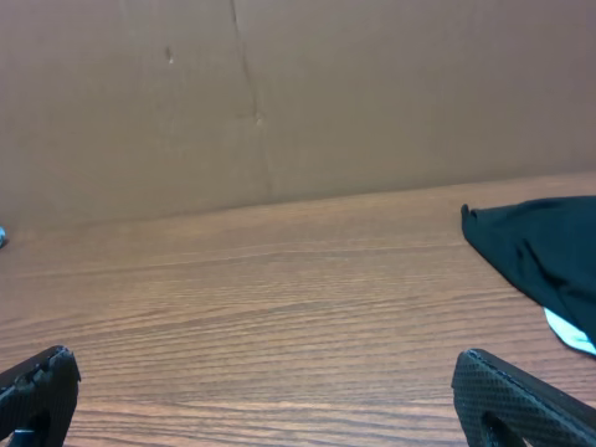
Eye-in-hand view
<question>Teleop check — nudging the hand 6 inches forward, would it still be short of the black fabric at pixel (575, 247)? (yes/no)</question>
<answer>Yes</answer>
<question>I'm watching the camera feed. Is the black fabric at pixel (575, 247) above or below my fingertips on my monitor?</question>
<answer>In the 2D image, the black fabric at pixel (575, 247) is above the fingertips.</answer>
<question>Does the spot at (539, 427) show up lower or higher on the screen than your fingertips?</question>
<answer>In the 2D image, the spot at (539, 427) appears lower than the fingertips.</answer>
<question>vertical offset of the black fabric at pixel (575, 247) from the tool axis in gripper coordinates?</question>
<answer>Move the gripper 4.3 inches down.</answer>
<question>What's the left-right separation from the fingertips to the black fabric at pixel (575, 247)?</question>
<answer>From here, 11.7 inches right.</answer>
